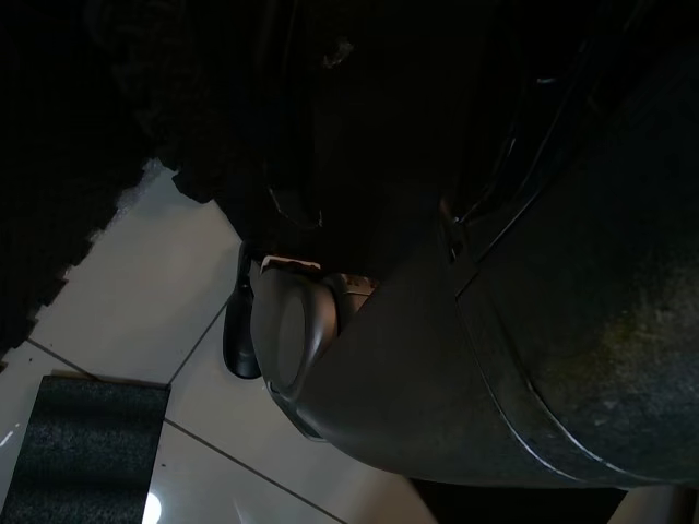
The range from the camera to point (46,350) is 482 millimeters.
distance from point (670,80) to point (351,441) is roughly 193 millimeters
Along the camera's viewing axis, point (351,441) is 217 millimeters out.
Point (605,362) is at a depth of 134 millimeters.
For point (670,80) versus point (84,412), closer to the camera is point (670,80).
